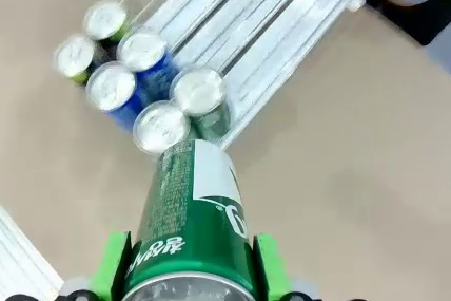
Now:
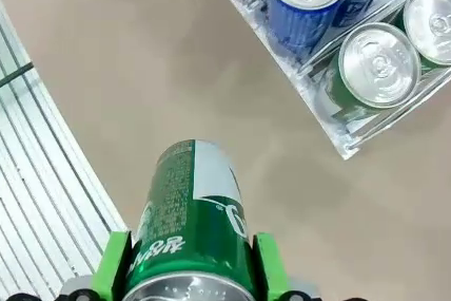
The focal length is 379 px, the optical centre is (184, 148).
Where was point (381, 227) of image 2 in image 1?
hidden
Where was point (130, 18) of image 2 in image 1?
[37, 135]
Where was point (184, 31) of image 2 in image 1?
[73, 136]
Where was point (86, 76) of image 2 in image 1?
[16, 181]
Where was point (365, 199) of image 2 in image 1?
hidden
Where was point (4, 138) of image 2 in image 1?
out of view
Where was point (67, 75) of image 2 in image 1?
[4, 183]
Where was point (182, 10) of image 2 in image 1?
[69, 122]
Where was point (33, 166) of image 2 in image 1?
out of view
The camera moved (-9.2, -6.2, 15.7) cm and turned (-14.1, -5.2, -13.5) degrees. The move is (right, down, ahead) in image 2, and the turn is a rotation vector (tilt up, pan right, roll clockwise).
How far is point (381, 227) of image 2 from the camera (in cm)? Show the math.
Match in image 1: hidden, so can't triangulate
Estimated depth ≈ 32.6 cm
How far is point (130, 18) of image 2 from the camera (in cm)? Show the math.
Match in image 1: (37, 135)
Lens distortion: too large to triangulate
Estimated depth ≈ 38.7 cm
